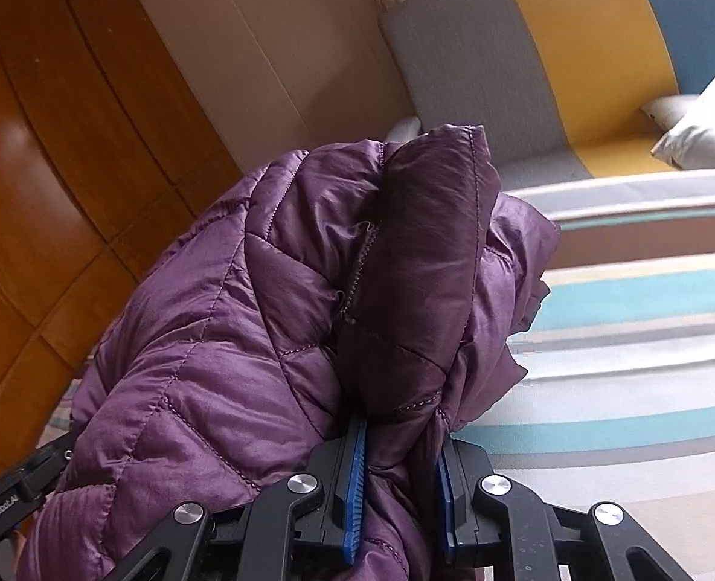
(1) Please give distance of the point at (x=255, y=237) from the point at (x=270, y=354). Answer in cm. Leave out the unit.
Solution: 4.9
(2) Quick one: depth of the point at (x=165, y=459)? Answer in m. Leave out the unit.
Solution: 0.091
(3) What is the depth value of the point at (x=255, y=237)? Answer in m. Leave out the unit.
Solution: 0.140
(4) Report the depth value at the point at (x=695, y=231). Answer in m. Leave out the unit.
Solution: 0.193
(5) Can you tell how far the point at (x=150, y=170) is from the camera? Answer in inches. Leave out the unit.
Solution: 48.1
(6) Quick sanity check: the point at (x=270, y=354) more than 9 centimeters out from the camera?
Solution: Yes.
